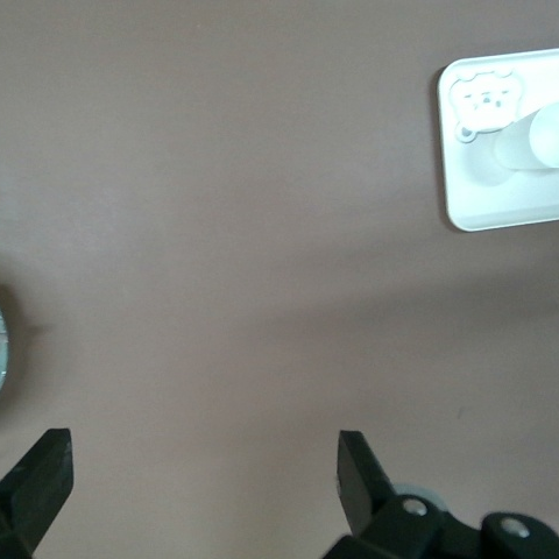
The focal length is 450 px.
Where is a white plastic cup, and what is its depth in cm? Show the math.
Location: (553, 136)
Edges: (531, 114), (558, 167)
Apparent size = sqrt((558 - 531)^2 + (167 - 114)^2) = 59 px
Physical size ≈ 7.0 cm
Distance from the camera = focal length * physical size / apparent size = 450 * 7.0 / 59 = 53.4 cm
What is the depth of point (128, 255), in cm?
58.3
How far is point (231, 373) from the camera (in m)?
0.608
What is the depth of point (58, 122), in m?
0.561
